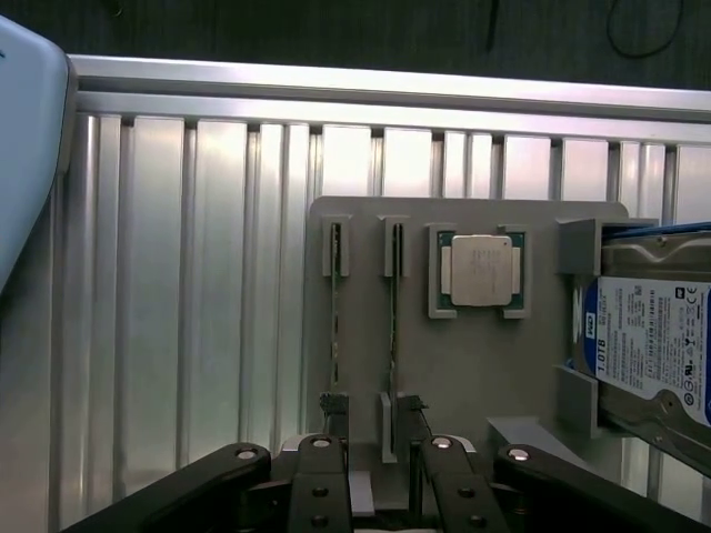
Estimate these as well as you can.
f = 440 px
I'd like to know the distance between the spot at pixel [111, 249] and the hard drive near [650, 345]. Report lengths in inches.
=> roughly 12.2 in
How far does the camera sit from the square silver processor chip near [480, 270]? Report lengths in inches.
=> roughly 10.5 in
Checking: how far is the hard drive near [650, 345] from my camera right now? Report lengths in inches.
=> roughly 8.2 in
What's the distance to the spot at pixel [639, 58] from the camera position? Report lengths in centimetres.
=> roughly 118.1 cm
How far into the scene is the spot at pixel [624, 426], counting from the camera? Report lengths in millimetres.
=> roughly 227 mm
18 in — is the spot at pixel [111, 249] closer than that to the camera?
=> yes
